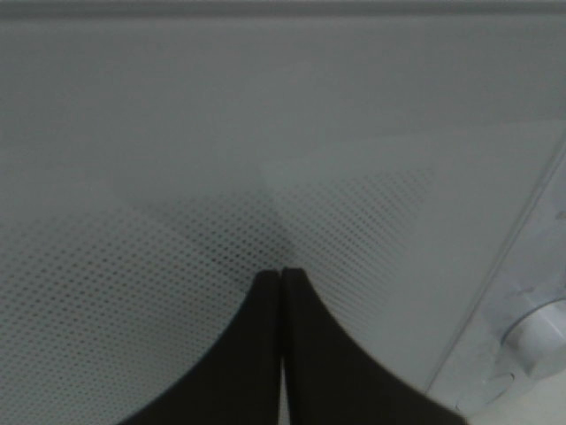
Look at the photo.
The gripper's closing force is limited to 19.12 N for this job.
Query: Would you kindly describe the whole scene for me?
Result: A large grey panel with a fine dotted pattern fills most of the view, and it looks like the front of an appliance such as a microwave. A pale round knob is visible at the right. The dark, pointed shape of the gripper rises from the bottom edge.
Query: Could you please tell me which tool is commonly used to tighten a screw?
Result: A screwdriver
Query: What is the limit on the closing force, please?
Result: 19.12 N
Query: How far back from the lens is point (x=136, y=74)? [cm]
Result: The depth of point (x=136, y=74) is 8.7 cm.
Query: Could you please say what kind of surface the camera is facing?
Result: The camera is facing a smooth grey panel with a fine dotted mesh pattern.
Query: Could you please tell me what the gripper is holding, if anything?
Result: Nothing that can be seen
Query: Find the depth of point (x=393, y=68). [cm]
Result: From where the picture was taken, point (x=393, y=68) is about 10.9 cm away.
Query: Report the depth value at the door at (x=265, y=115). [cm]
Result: The camera is separated from the door at (x=265, y=115) by 10.2 cm.
